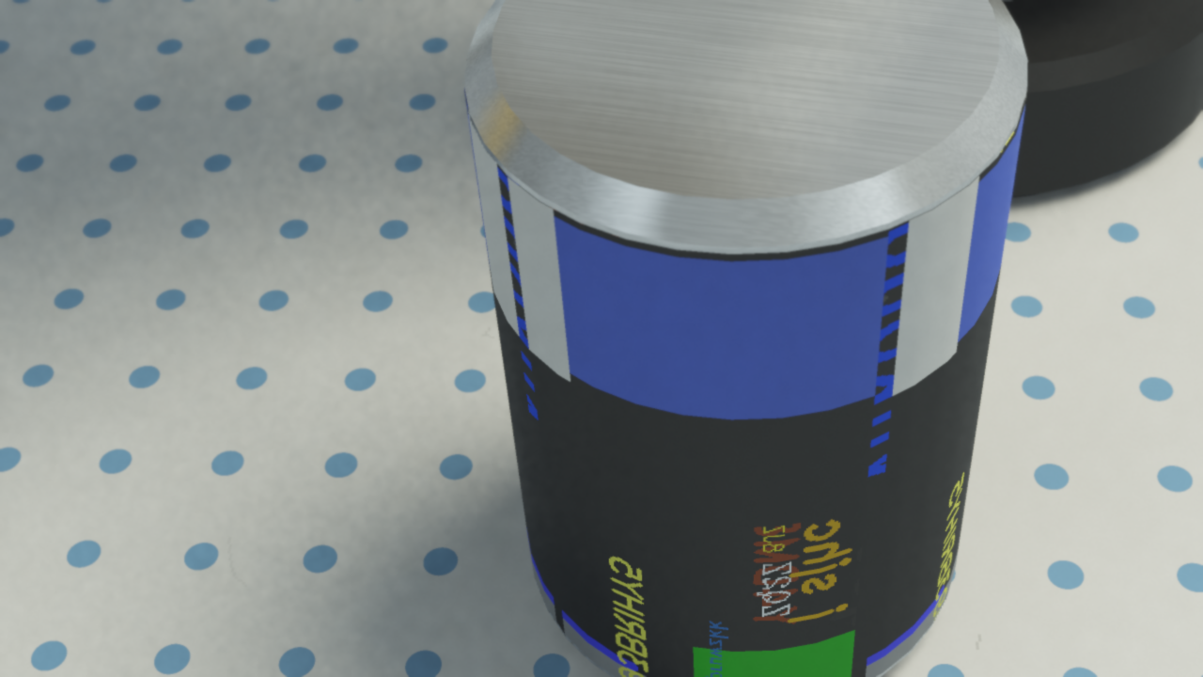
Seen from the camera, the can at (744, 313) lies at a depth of 211 millimetres.
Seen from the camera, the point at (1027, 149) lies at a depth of 349 millimetres.
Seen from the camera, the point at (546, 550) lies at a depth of 275 millimetres.
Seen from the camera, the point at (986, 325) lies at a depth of 241 millimetres.
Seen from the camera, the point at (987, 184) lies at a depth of 214 millimetres.
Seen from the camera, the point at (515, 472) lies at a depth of 319 millimetres.
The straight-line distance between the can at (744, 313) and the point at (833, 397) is 21 millimetres.
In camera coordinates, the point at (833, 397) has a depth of 223 millimetres.
